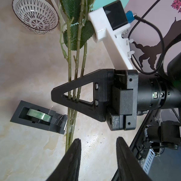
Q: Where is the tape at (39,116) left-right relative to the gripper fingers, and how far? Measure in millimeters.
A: left by 124 millimeters
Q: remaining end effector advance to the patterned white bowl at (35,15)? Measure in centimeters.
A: 32 centimeters
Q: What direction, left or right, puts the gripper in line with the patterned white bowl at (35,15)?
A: left
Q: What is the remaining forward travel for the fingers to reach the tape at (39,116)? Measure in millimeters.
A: 105 millimeters
